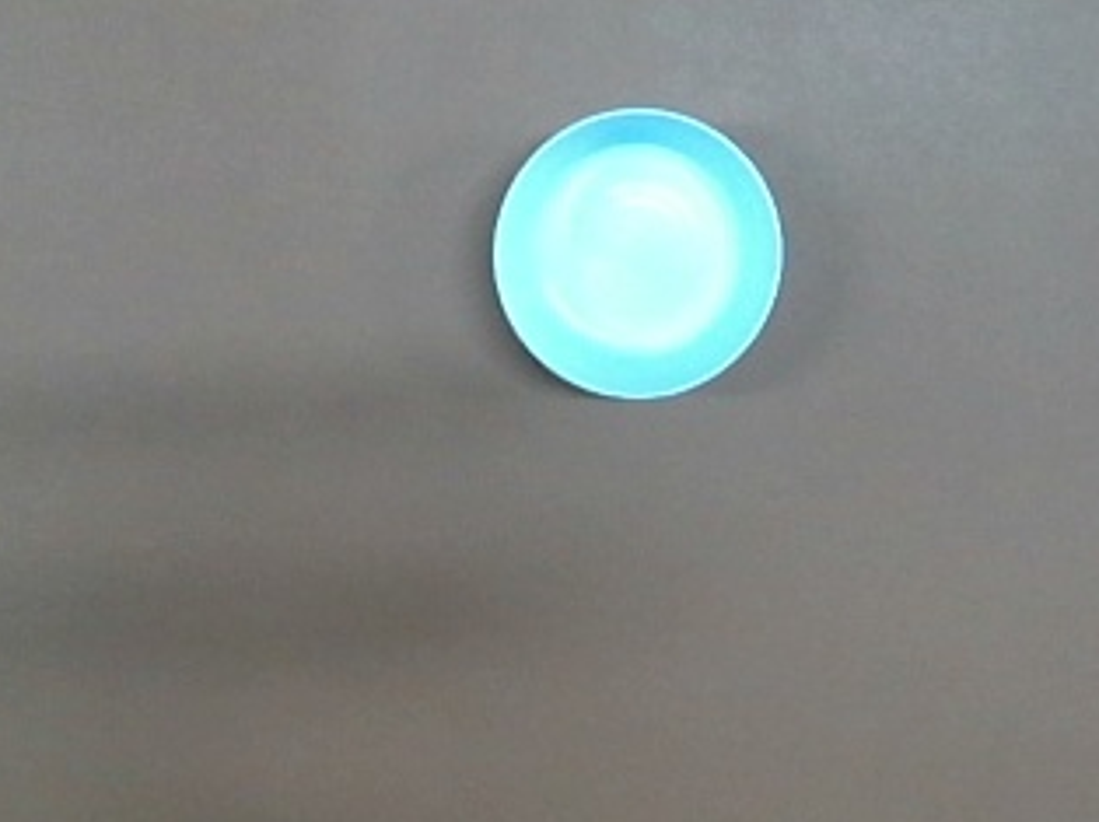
**Question:** Tell me the width of the blue bowl in the real world. Round it. Reply in plain English.
**Answer:** The width across the blue bowl works out to 0.12 m.

